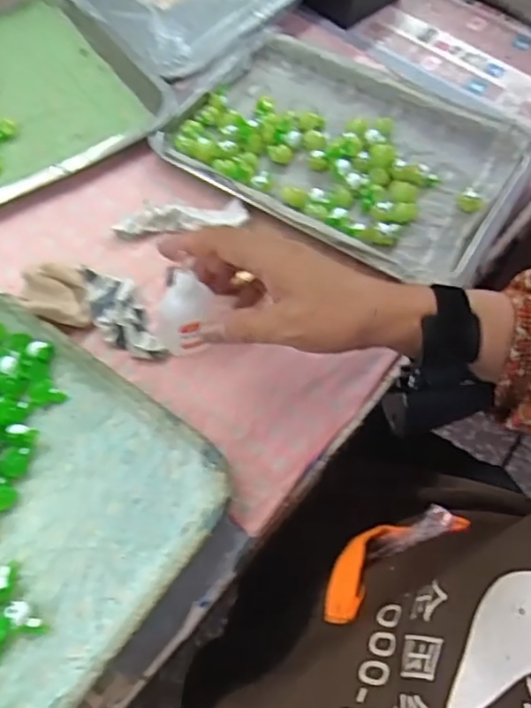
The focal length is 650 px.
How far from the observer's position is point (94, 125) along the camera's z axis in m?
0.602

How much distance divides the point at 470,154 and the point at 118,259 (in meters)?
0.332

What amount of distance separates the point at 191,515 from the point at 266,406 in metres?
0.095

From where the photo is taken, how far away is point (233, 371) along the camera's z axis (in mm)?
489

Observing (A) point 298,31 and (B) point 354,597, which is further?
(A) point 298,31

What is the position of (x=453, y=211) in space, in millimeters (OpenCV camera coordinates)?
(163, -124, 568)

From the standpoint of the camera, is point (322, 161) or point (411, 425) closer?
point (411, 425)

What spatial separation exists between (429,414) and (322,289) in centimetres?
10.9

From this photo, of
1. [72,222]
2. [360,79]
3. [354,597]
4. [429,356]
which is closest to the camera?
[429,356]

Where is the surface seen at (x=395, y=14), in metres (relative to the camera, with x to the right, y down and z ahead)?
(0.141, -0.368, 0.692)

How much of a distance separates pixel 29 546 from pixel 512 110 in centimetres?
57.9

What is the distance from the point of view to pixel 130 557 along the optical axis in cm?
41.9

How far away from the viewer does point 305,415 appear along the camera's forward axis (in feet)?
1.579

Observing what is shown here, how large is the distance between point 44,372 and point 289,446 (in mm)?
185

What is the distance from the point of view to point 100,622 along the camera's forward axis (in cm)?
39.8

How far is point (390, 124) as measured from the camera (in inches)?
23.77

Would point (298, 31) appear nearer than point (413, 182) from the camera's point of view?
No

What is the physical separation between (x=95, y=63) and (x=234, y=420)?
0.404m

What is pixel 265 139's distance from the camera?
58.9 centimetres

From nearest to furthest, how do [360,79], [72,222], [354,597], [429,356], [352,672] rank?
1. [352,672]
2. [429,356]
3. [354,597]
4. [72,222]
5. [360,79]

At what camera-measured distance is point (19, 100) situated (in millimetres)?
611

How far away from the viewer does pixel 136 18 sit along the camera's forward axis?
63.4 cm

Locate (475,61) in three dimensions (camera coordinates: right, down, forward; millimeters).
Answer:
(219, -305, 671)
